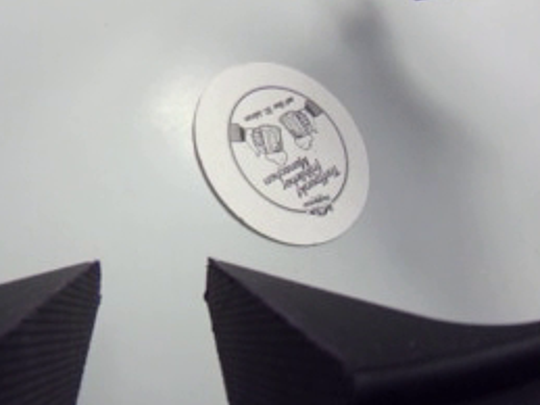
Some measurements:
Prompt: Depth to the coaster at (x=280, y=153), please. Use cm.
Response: 23.5

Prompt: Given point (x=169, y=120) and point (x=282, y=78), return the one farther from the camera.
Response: point (x=282, y=78)

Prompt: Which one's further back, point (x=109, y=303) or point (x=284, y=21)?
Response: point (x=284, y=21)

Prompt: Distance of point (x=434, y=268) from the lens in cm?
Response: 26.3

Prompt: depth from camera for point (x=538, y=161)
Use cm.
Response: 37.5

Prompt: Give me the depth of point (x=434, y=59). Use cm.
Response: 34.3

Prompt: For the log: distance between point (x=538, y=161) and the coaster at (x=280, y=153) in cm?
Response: 27.7

